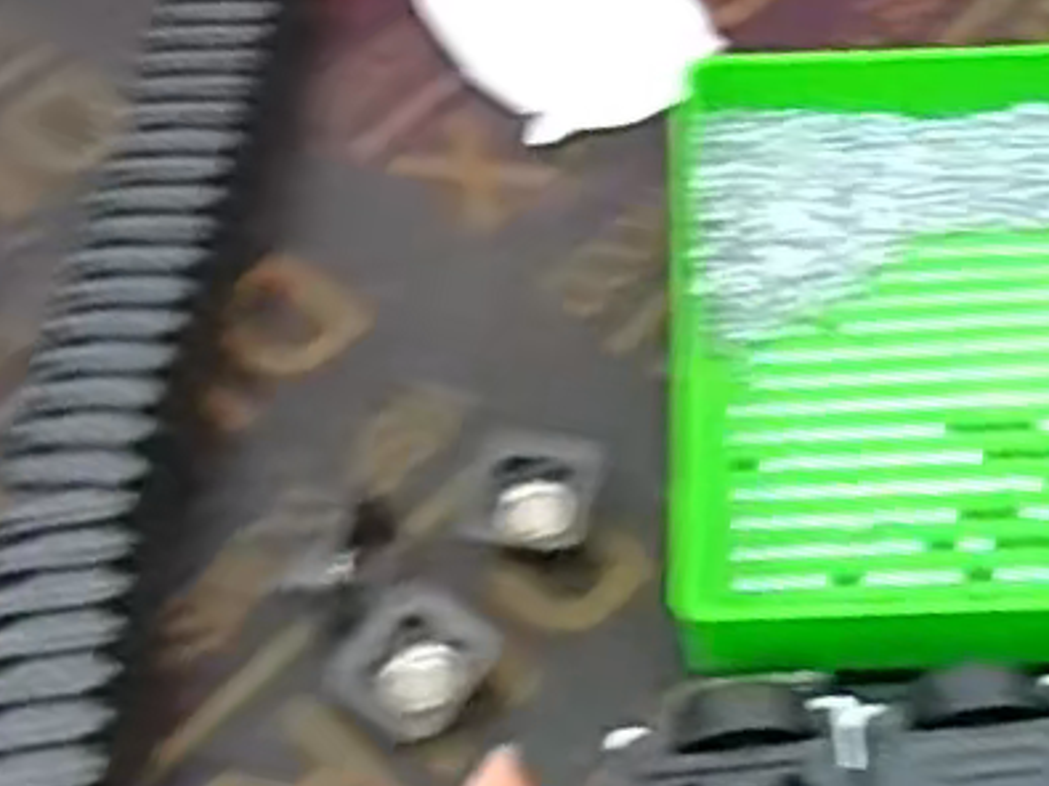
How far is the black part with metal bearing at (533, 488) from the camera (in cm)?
34.5
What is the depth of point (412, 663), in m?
0.317
